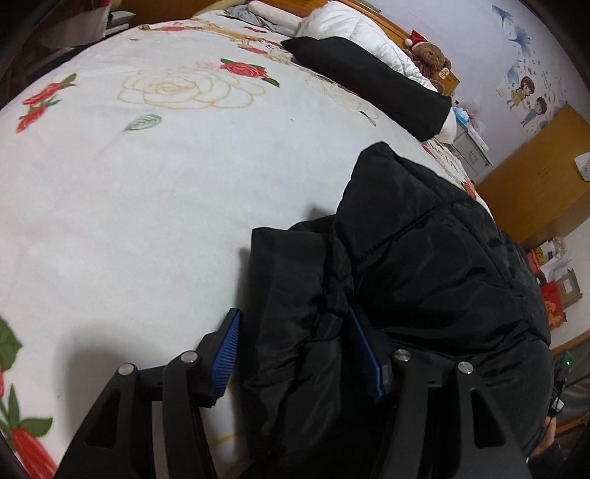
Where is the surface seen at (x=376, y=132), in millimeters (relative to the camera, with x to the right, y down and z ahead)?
(166, -236, 375)

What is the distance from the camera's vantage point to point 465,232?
0.308 ft

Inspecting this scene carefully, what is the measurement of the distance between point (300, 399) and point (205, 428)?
0.156 feet

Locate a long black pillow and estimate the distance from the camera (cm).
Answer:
(368, 81), 46.1 cm

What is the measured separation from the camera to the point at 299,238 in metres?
0.117

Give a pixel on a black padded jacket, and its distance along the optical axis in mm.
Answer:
(423,258), 96 mm

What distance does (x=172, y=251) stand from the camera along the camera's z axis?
11.2 centimetres

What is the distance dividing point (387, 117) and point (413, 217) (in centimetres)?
56.5

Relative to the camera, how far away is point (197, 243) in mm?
121

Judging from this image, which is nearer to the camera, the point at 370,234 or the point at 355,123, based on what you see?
the point at 370,234

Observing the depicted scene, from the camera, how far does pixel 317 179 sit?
0.658 feet

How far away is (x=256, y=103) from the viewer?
0.231m

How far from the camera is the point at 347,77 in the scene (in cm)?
46.0

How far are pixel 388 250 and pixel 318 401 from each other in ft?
0.251

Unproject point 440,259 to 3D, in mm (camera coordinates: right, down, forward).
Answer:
(72, 3, 93)

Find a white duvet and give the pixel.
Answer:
[353,29]

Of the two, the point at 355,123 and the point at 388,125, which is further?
the point at 388,125

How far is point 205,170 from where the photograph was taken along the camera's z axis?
149 mm

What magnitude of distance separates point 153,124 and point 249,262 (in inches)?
6.21

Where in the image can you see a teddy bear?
(429, 55)

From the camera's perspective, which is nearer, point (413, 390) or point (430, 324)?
point (413, 390)
